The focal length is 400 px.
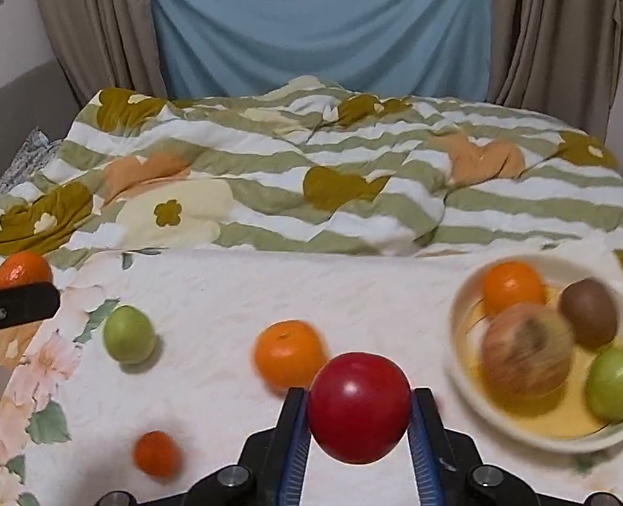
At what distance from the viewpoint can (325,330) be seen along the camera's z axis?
0.346 meters

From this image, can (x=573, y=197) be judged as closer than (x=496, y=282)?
No

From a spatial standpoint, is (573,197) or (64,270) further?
(64,270)

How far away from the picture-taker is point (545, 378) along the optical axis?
220 mm

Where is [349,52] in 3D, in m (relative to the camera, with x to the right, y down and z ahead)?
(0.126, -0.784, 1.399)

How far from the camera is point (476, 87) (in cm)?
138.3

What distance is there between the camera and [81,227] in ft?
3.015

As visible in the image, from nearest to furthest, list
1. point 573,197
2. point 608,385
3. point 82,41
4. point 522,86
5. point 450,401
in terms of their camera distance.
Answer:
point 608,385, point 450,401, point 573,197, point 522,86, point 82,41

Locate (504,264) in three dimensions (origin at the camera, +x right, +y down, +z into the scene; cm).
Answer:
(16.3, 0.7, 30.8)

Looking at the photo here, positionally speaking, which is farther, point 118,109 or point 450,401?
point 118,109

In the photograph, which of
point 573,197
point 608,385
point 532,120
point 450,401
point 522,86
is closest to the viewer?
point 608,385

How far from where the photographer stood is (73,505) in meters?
0.238

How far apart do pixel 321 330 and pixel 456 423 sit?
0.468ft

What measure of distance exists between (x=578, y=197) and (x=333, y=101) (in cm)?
76.6

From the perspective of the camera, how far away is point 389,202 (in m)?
0.685

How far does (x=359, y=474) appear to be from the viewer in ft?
0.798

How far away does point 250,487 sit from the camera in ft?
0.229

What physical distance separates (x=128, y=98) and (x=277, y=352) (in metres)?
1.131

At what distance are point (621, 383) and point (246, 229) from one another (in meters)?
0.680

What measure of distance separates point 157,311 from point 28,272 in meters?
0.229

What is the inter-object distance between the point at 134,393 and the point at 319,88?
1159 mm

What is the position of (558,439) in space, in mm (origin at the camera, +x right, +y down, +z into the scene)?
(177, 131, 222)

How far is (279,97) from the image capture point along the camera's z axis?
4.064 feet
